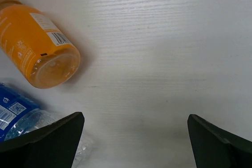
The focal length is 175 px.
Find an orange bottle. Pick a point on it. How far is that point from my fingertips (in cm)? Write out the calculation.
Where the fingertips would meet: pixel (135, 118), depth ≈ 14.9 cm
Orange bottle: pixel (37, 47), depth ≈ 17.0 cm
Forward = object depth - fingertip depth = 17.0 - 14.9 = 2.1 cm
Right of the fingertips ≈ -9.7 cm
Down from the fingertips ≈ -6.7 cm
Distance = √(forward² + right² + down²) = √(2.1² + (-9.7)² + (-6.7)²) = 12.0 cm
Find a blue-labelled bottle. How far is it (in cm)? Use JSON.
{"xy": [13, 116], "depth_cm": 20.9}
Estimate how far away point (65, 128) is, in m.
0.116
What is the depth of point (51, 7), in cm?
22.7
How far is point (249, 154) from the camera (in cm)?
6.7
